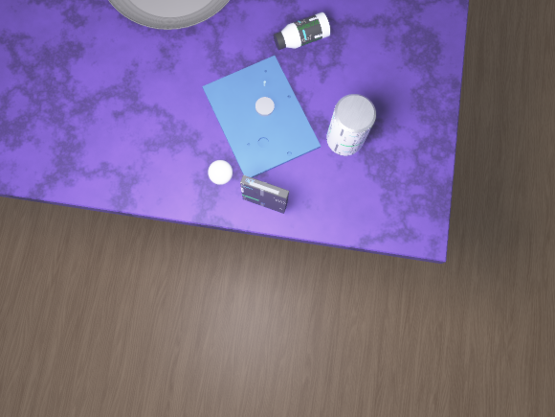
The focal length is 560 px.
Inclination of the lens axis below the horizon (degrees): 77
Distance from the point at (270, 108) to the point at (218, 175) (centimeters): 15.9
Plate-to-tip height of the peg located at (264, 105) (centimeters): 0.8
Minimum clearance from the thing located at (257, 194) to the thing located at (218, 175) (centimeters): 3.1
